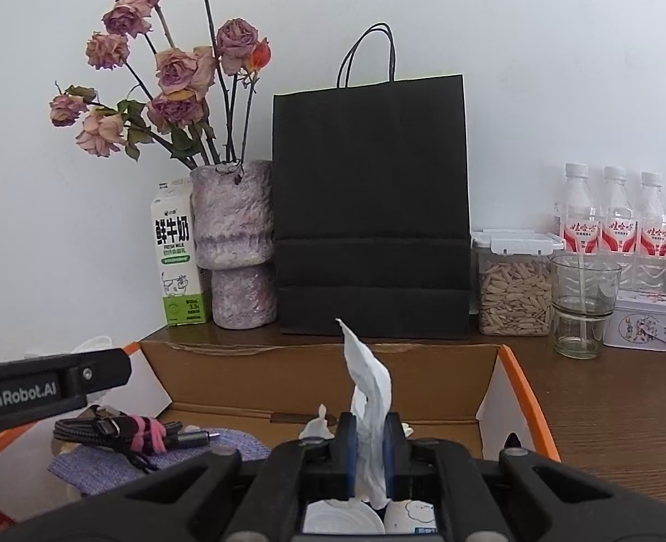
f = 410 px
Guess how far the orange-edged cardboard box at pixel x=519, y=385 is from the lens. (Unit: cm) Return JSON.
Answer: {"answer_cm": 22.4}
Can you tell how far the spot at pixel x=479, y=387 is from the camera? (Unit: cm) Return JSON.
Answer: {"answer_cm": 29.5}
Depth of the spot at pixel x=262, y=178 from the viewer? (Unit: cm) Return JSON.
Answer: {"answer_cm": 56.1}
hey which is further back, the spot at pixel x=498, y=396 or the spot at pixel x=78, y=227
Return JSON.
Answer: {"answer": "spot at pixel x=78, y=227"}
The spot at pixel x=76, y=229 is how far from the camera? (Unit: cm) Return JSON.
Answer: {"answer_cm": 80.8}
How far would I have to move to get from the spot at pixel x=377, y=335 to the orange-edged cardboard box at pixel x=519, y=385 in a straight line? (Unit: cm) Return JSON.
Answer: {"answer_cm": 30.7}
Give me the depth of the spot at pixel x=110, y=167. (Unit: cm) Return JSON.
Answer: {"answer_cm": 74.3}
